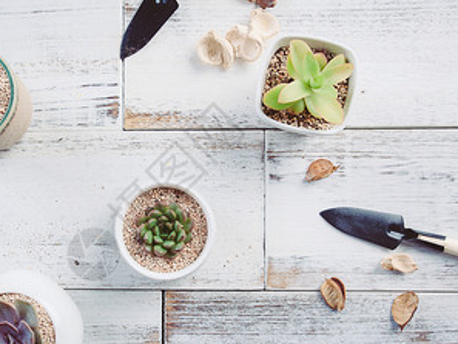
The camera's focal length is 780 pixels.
d(the white ceramic pot at (54, 310), the potted succulent arrangement at (19, 332))	4.0cm
the ceramic pot with green rim at (3, 113) distance from the square white planter at (312, 45)	23.0cm
estimated width of the square white planter at (312, 45)	7.5cm
the square white planter at (312, 45) depth (from camera)	57.6cm
